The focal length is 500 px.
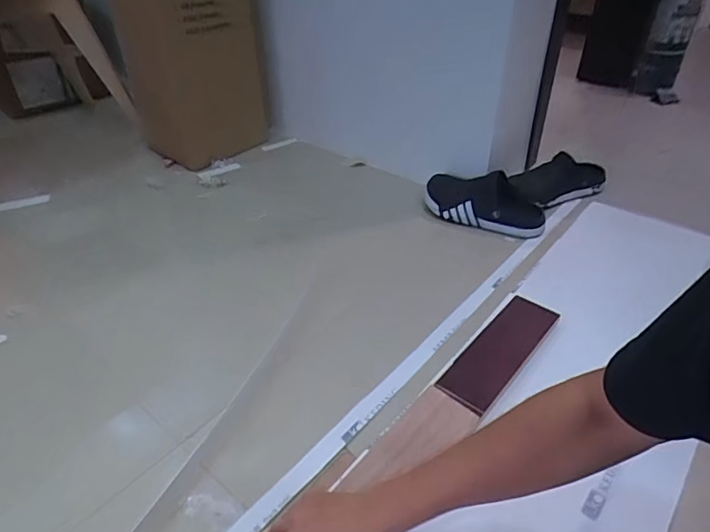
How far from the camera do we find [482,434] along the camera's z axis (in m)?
0.444

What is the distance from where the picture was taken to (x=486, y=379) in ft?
2.399

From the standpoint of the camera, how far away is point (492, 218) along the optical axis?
1050 millimetres

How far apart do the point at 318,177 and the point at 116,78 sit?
65.5 cm

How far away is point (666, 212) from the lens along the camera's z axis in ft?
5.416

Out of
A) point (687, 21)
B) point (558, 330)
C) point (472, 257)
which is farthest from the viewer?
point (687, 21)

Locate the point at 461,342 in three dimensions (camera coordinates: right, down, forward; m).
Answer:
(0.172, 0.123, 0.807)

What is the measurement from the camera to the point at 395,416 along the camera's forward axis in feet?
2.296

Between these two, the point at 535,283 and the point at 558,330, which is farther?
the point at 535,283

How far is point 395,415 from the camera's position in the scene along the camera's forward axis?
2.302ft

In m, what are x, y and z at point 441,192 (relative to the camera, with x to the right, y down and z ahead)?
(0.195, -0.167, 1.135)

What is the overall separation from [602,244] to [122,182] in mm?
1146

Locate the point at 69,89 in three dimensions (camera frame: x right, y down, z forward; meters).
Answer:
(-0.983, -0.608, 1.707)

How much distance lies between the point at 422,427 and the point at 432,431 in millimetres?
13

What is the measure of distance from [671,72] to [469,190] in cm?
97.0

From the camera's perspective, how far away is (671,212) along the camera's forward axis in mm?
1651

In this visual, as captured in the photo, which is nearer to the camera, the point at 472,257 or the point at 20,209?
the point at 472,257

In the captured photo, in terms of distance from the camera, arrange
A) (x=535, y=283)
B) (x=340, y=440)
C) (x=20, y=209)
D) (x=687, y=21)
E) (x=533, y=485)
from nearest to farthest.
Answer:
(x=533, y=485)
(x=340, y=440)
(x=535, y=283)
(x=20, y=209)
(x=687, y=21)

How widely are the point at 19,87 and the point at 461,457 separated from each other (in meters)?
1.925

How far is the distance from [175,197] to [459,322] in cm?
81.1

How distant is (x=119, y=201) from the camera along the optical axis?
1276 millimetres

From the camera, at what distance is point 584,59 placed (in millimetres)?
1718

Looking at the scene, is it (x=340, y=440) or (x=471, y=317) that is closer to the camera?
(x=340, y=440)
